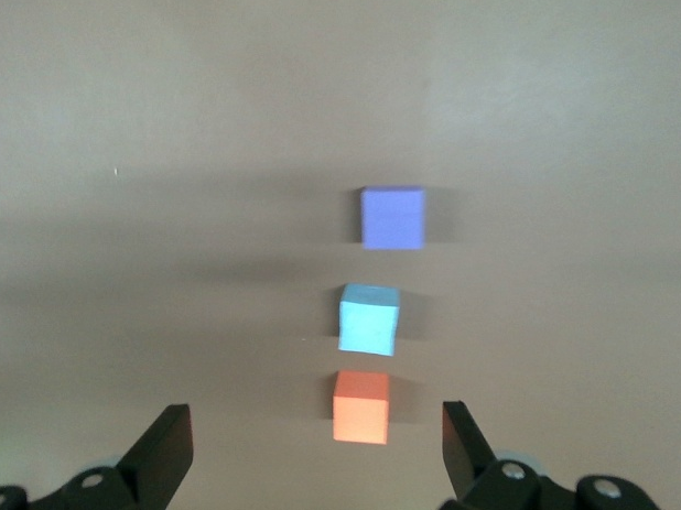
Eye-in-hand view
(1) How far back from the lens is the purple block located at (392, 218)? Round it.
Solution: 43 centimetres.
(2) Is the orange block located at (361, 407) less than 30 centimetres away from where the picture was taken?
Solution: No.
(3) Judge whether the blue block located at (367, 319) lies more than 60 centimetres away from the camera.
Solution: No.
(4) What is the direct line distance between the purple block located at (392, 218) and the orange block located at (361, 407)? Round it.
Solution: 23 centimetres.
